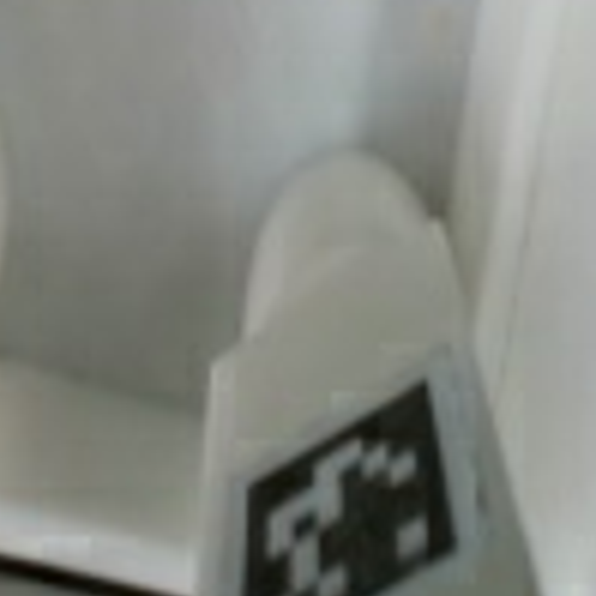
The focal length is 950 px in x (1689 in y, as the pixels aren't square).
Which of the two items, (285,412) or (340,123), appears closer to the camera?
(285,412)

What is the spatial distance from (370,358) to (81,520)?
0.161 feet

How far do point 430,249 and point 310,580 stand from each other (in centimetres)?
3.9

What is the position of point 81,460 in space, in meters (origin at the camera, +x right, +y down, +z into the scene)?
(-0.032, 0.014, 0.143)

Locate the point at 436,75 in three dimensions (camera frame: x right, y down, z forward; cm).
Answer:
(2.1, -1.9, 14.7)

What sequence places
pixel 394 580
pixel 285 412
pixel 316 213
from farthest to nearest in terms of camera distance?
pixel 316 213
pixel 285 412
pixel 394 580

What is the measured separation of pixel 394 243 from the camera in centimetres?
12.4

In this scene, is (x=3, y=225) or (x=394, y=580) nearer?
(x=394, y=580)

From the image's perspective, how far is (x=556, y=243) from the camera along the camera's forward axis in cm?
12.4

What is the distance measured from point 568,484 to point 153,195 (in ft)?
0.220

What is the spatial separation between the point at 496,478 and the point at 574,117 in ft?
0.145

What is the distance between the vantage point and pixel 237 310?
153 millimetres

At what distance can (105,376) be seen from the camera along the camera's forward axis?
0.507 feet

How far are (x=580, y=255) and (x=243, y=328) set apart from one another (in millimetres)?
55

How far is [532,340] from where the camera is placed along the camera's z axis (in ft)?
0.416

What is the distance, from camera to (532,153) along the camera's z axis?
12.2 centimetres

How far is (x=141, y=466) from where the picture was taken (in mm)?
146

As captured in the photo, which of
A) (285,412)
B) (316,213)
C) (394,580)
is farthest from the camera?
(316,213)

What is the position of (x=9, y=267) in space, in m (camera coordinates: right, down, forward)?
(-0.045, -0.003, 0.150)

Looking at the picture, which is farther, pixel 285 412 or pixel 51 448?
pixel 51 448

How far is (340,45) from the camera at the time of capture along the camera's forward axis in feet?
0.477

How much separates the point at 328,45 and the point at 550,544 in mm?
53

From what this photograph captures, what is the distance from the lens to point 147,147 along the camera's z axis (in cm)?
14.7
